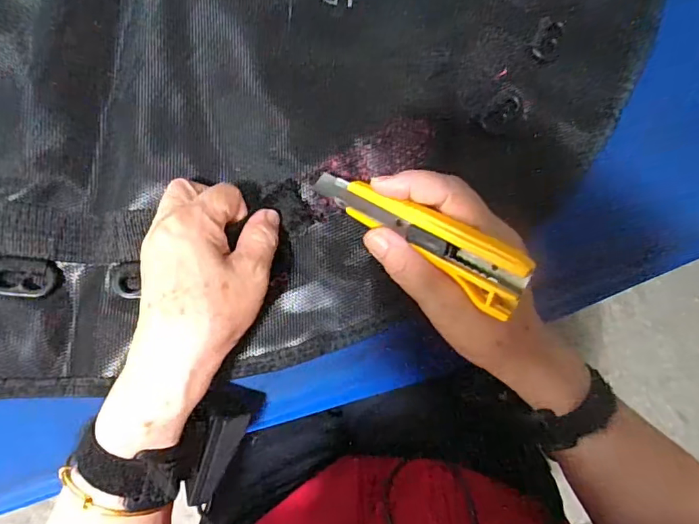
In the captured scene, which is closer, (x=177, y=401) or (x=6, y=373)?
(x=177, y=401)

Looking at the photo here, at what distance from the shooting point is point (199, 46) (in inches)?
14.23

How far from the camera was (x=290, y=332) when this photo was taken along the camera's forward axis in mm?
342

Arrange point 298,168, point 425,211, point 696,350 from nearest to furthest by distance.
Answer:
1. point 425,211
2. point 298,168
3. point 696,350

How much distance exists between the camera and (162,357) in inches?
10.18

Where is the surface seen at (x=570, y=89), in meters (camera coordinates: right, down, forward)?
(0.178, -0.138, 0.381)

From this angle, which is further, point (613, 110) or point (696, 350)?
point (696, 350)

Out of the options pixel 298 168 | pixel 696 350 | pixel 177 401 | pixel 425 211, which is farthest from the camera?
pixel 696 350

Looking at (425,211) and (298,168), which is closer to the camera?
(425,211)

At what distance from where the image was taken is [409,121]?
36.7 centimetres

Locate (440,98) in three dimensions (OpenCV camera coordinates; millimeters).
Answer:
(72, -129, 373)

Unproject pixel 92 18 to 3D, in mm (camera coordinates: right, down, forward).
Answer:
(-196, -186, 363)

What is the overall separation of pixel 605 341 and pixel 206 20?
1113 millimetres

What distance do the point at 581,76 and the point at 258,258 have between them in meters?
0.296

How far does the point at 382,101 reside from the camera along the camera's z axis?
1.209 ft

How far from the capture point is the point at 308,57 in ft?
1.206

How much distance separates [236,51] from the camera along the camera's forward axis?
0.362 metres

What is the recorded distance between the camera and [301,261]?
0.347 meters

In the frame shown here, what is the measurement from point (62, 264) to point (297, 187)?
174 millimetres

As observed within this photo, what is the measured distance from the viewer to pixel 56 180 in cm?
34.2

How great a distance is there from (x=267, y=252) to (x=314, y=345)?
3.29 inches

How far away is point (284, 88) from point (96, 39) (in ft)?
0.486

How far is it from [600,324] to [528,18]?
93.1cm
